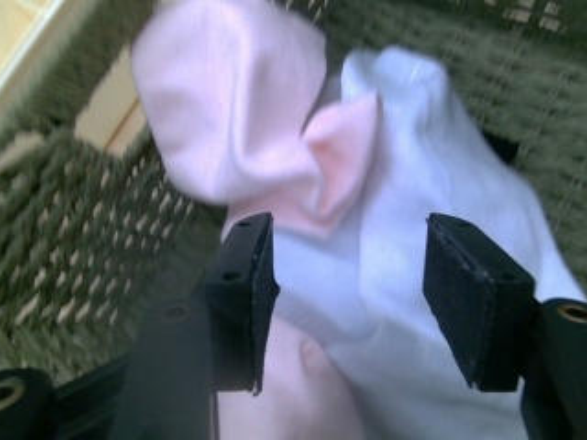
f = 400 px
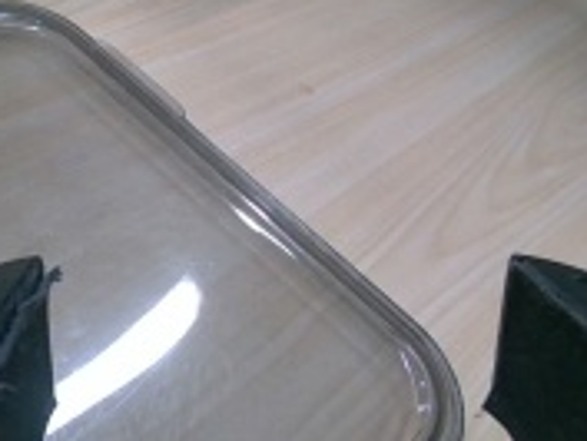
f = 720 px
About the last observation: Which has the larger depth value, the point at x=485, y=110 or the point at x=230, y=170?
That's the point at x=485, y=110.
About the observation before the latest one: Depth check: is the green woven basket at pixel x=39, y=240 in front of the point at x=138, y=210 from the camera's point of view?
Yes
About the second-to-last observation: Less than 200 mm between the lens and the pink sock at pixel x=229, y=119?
Yes
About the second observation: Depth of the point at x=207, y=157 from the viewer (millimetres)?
Depth: 234 mm.
